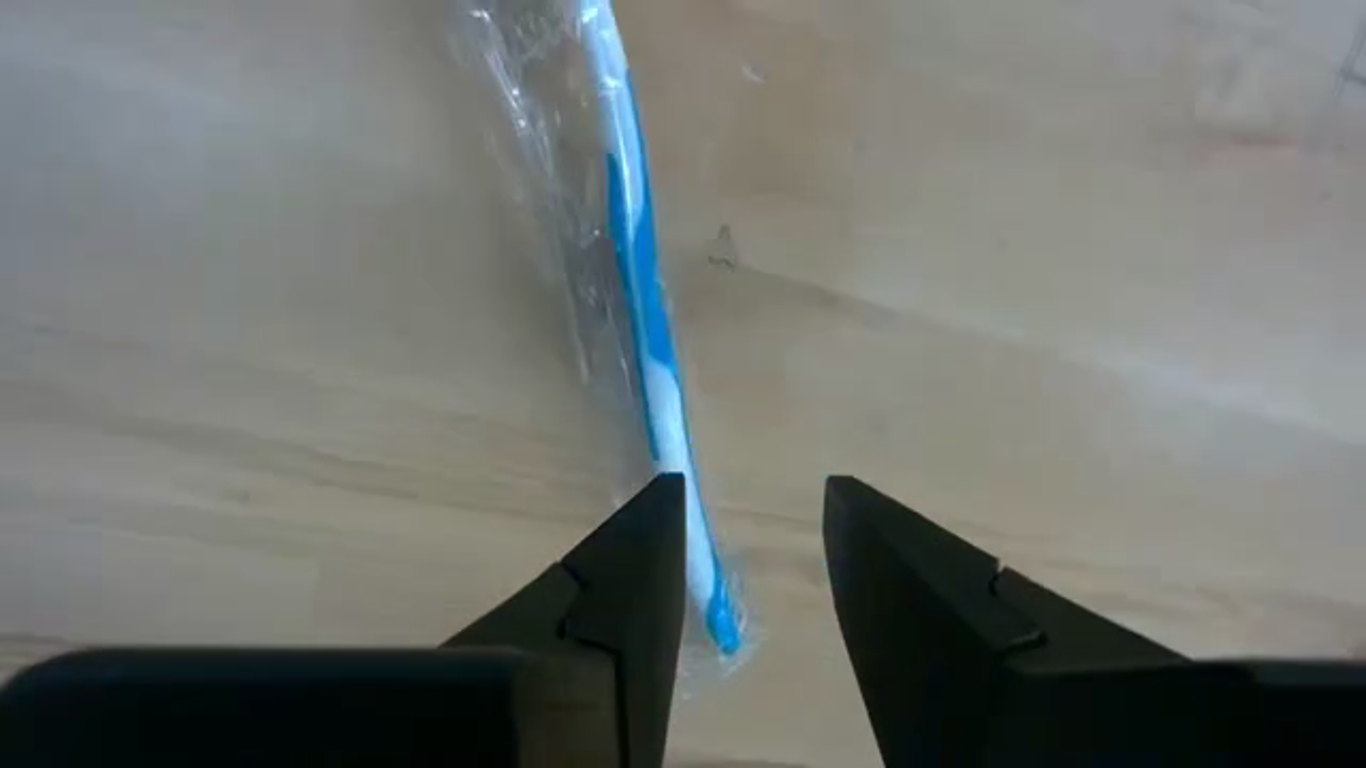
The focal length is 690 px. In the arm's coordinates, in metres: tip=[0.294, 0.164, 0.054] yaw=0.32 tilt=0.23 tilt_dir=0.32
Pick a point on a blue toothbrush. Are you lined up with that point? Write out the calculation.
Blue toothbrush: at (647, 340)
Where the gripper would land: (694, 419)
Gap right in the image ≈ -0.010 m
Gap up in the image ≈ 0.018 m
Image right, in the arm's axes = (cos(yaw), sin(yaw)) = (cos(0.32), sin(0.32)) = (0.949, 0.315)
Image up, in the arm's axes = (-sin(yaw), cos(yaw)) = (-0.315, 0.949)
Move = gap right × image right + gap up × image up = -0.010 × (0.949, 0.315) + 0.018 × (-0.315, 0.949) = (-0.015, 0.014) m
Goal = tip + move = (0.294, 0.164) + (-0.015, 0.014) = (0.279, 0.178) m
Length of the move = √((-0.015)² + 0.014²) = 0.021 m
Lined up (within 0.02 m)? 0.021 ≥ 0.02, so no
